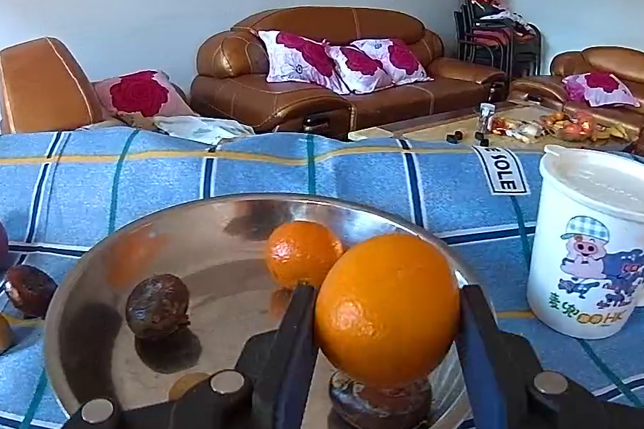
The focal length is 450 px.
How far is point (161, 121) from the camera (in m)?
1.45
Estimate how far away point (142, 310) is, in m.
0.21
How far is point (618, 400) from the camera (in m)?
0.19
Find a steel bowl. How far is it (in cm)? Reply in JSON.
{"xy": [212, 241], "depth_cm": 29.1}
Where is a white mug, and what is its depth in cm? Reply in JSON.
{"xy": [610, 215], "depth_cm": 20.6}
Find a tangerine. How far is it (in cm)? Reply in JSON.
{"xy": [388, 299], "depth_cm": 10.0}
